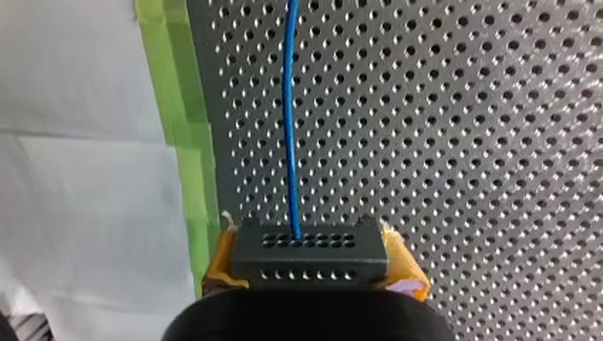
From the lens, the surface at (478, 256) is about forty-three centimetres away.
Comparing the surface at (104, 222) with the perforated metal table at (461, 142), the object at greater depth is the surface at (104, 222).
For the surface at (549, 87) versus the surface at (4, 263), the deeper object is the surface at (4, 263).
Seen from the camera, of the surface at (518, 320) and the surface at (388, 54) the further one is the surface at (518, 320).
